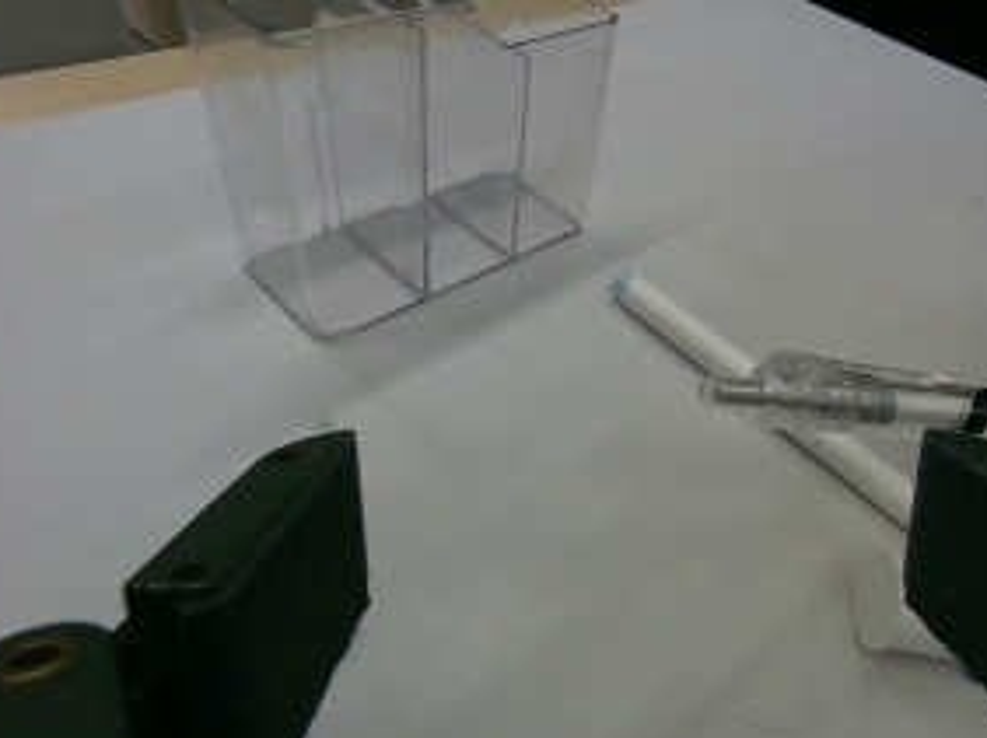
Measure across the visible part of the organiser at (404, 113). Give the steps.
Physical size ≈ 13.4 cm
Opposite edges: (222, 169), (593, 169)
Apparent size = 593 - 222 = 371 px
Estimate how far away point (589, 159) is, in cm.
29.8
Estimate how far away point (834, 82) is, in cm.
46.8
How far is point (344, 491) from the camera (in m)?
0.090
